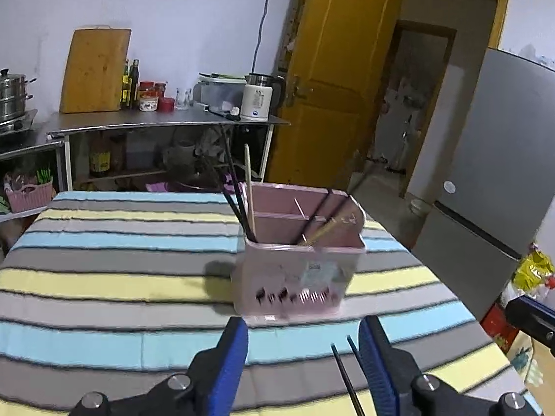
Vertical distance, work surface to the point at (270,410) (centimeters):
0.0
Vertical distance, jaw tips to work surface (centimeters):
18.2
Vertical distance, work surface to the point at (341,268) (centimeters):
7.4
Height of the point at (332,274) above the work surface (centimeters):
6.4
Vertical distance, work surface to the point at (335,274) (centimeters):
6.4
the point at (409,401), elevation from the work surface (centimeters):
21.2
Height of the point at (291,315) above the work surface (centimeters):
0.0
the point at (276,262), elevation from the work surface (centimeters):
8.1
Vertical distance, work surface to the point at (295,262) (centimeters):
8.2
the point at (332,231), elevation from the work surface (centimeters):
9.9
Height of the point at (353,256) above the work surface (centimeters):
9.3
